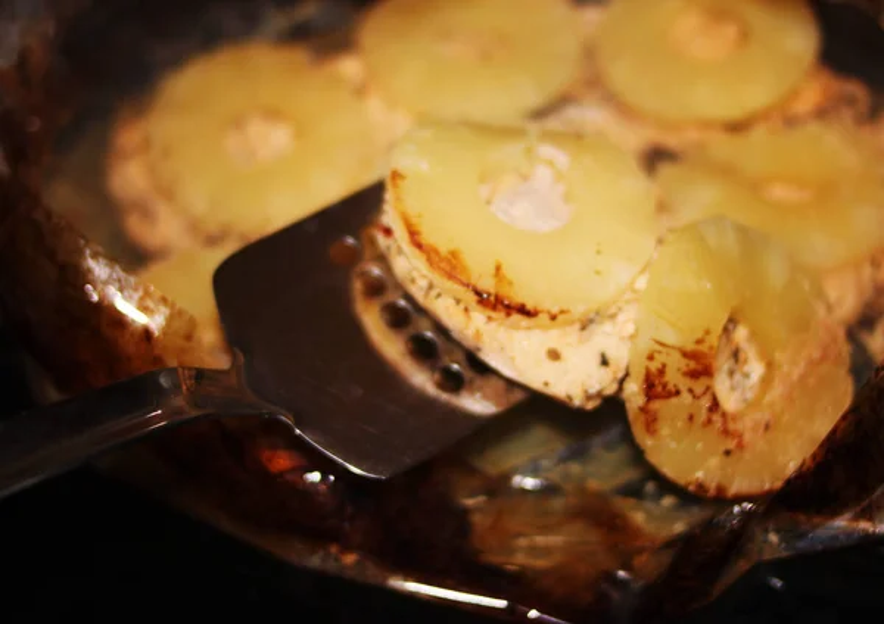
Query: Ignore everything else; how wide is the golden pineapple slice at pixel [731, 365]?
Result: About 7.9 cm
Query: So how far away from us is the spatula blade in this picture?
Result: About 40.2 cm
